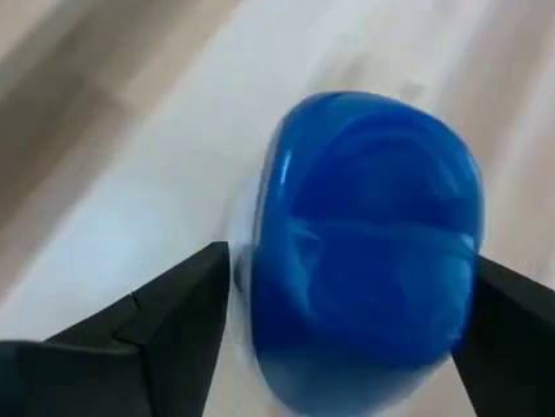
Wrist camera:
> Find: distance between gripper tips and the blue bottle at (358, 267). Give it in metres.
Approximately 0.038 m
